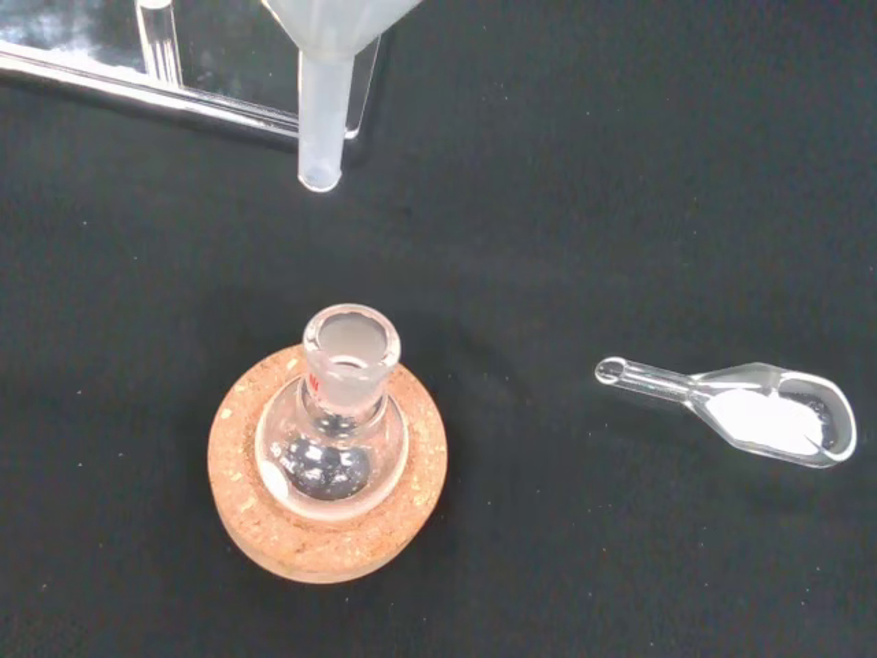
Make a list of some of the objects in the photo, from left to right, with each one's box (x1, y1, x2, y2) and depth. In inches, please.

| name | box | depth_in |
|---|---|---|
| clear plastic stand | [0, 0, 380, 141] | 14.5 |
| glass round-bottom flask | [255, 304, 408, 521] | 10.4 |
| glass weighing scoop | [595, 356, 856, 467] | 13.4 |
| white powder | [706, 389, 824, 455] | 13.4 |

